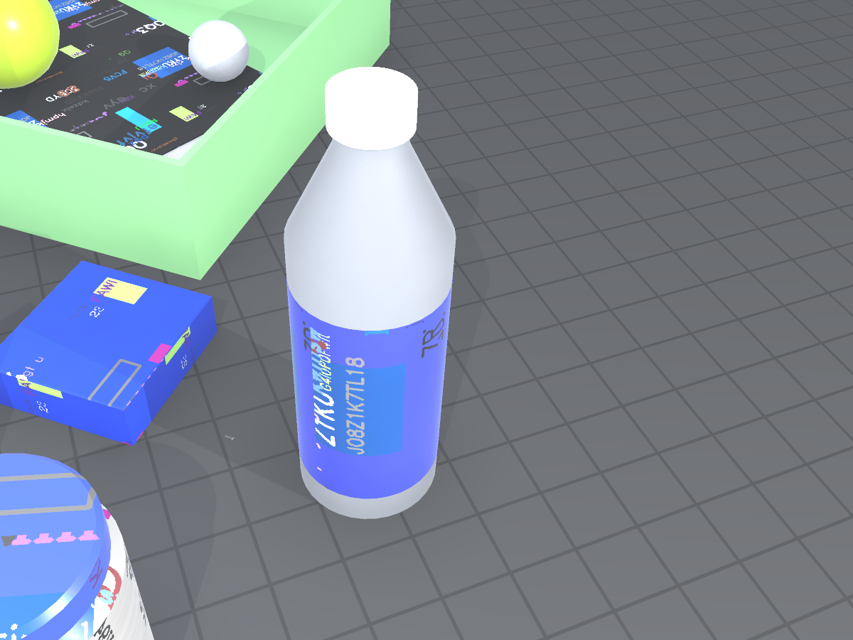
Does a 10cm opening suffice to grasp the bottle seen at (369, 303) across its width? Format: JSON
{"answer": true}
Does a 5cm opening suffice to grasp the ball seen at (218, 50) across its width? Format: JSON
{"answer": true}
Of the two, the ball seen at (218, 50) and the box seen at (104, 351), which one is farther back? Format: JSON
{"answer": "ball"}
Kindly provide the distance between the box seen at (104, 351) and the bottle seen at (369, 303). Answer in centimetres. Format: JSON
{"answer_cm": 17.7}
Estimate the distance from the camera to the bottle seen at (369, 303). Answer in centimetres. Format: JSON
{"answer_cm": 32.3}
